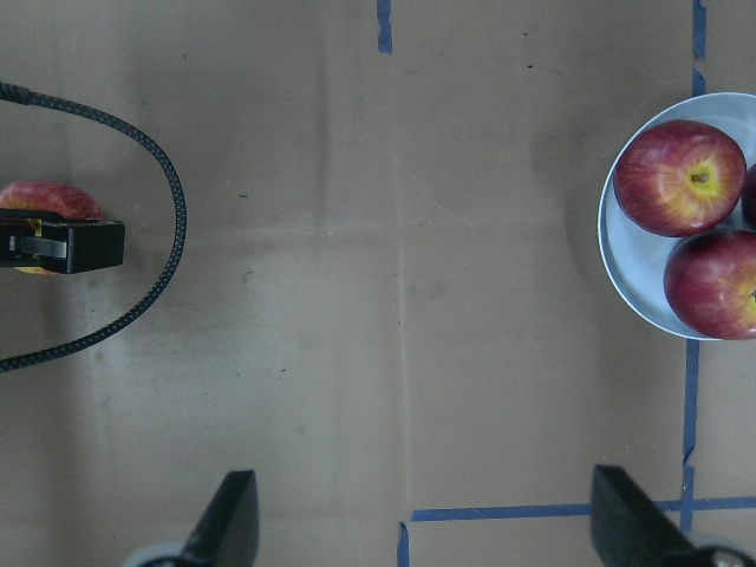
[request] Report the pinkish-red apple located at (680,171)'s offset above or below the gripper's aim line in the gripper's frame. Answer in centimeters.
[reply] 11.0 cm up
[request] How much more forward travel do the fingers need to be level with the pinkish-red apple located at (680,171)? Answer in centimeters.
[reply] roughly 20.4 cm
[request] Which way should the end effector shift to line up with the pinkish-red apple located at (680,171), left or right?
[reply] right
